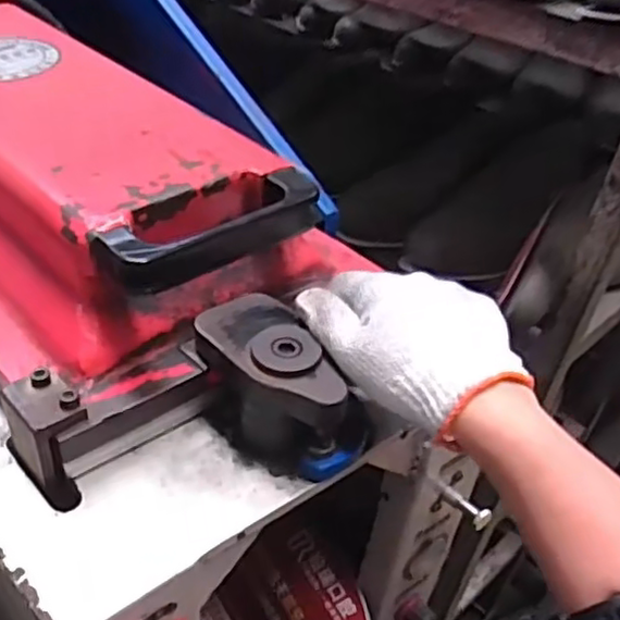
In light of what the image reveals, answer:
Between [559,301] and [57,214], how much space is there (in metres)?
0.42

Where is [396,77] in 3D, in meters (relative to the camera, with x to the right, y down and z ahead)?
(0.101, -0.278, 0.995)

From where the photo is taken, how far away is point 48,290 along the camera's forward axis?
0.48m

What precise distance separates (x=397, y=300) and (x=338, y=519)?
0.38m

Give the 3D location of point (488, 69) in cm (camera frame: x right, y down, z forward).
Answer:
(20.7, -27.5, 96.8)

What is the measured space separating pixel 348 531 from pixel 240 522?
1.086 ft

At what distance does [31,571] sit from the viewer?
1.249 ft

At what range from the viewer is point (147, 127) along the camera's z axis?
540 millimetres

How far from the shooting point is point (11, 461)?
445 millimetres

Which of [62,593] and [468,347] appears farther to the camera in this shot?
[468,347]

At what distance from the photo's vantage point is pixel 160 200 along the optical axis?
0.46m

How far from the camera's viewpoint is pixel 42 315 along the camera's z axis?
1.561 feet

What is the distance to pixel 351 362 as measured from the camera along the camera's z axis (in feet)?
1.41

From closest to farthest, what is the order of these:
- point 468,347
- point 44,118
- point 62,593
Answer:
1. point 62,593
2. point 468,347
3. point 44,118

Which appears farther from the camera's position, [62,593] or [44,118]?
[44,118]

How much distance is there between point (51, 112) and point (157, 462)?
0.28 m

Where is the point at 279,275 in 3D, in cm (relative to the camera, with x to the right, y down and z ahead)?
(-2.5, -2.1, 53.4)

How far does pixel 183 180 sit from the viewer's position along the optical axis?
0.48 metres

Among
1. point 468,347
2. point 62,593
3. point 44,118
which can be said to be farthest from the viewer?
point 44,118

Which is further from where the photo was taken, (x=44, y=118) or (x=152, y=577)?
(x=44, y=118)

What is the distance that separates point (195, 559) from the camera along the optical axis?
15.63 inches

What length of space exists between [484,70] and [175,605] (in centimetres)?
77.8

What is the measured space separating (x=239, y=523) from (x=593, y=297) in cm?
36.8
